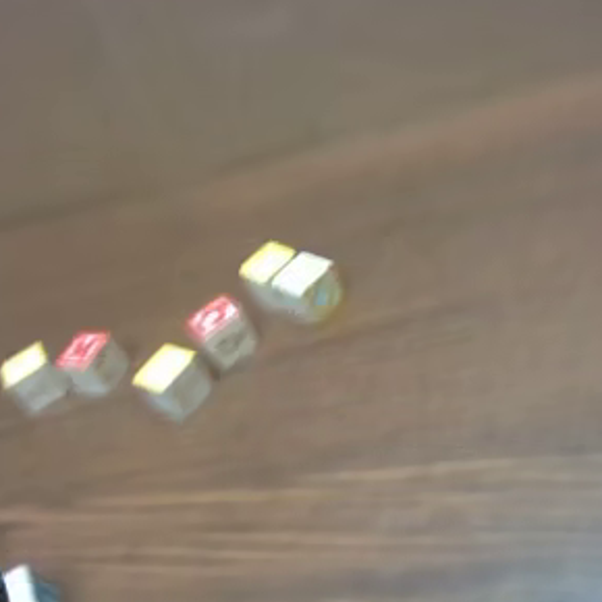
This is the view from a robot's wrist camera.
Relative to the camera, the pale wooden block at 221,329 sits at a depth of 0.42 metres.
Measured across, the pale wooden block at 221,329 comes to 0.04 metres.
